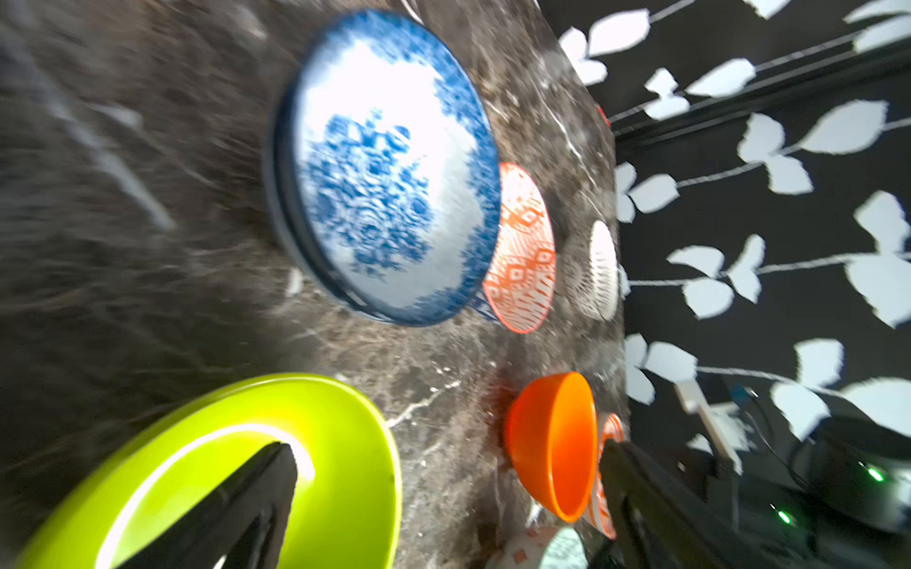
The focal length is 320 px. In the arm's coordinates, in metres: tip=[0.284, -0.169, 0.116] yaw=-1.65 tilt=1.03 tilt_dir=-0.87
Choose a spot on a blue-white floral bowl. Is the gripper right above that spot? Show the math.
Blue-white floral bowl: pixel (389, 168)
Spot straight below the gripper: (332, 421)
Error right in the picture ≈ 0.028 m
Error up in the picture ≈ 0.120 m
Picture right, in the arm's axes = (cos(yaw), sin(yaw)) = (cos(-1.65), sin(-1.65)) = (-0.079, -0.997)
Picture up, in the arm's axes = (-sin(yaw), cos(yaw)) = (0.997, -0.079)
Move = error right * picture right + error up * picture up = 0.028 * (-0.079, -0.997) + 0.120 * (0.997, -0.079) = (0.117, -0.037) m
New position = tip + move = (0.284, -0.169) + (0.117, -0.037) = (0.401, -0.206) m
Distance to move = sqrt(0.117^2 + (-0.037)^2) = 0.123 m
Lined up (within 0.02 m)? 0.123 >= 0.02, so no
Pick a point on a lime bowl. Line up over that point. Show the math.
Lime bowl: pixel (347, 465)
Spot straight below the gripper: (332, 421)
Error right in the picture ≈ 0.014 m
Error up in the picture ≈ -0.022 m
Picture right, in the arm's axes = (cos(yaw), sin(yaw)) = (cos(-1.65), sin(-1.65)) = (-0.079, -0.997)
Picture up, in the arm's axes = (-sin(yaw), cos(yaw)) = (0.997, -0.079)
Move = error right * picture right + error up * picture up = 0.014 * (-0.079, -0.997) + (-0.022) * (0.997, -0.079) = (-0.023, -0.012) m
New position = tip + move = (0.284, -0.169) + (-0.023, -0.012) = (0.261, -0.181) m
Distance to move = sqrt((-0.023)^2 + (-0.012)^2) = 0.026 m
Lined up already (within 0.02 m)? 0.026 >= 0.02, so no
